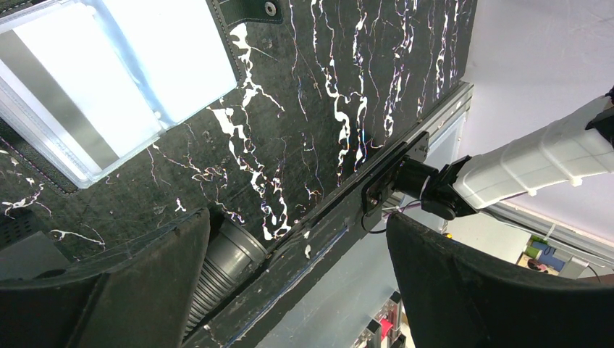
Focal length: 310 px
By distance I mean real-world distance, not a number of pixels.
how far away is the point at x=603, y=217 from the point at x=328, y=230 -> 0.595 m.
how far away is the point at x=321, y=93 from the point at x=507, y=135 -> 0.546 m.
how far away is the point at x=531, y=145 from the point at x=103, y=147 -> 0.403 m.
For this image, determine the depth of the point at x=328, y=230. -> 0.479 m.
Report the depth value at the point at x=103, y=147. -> 0.198 m.
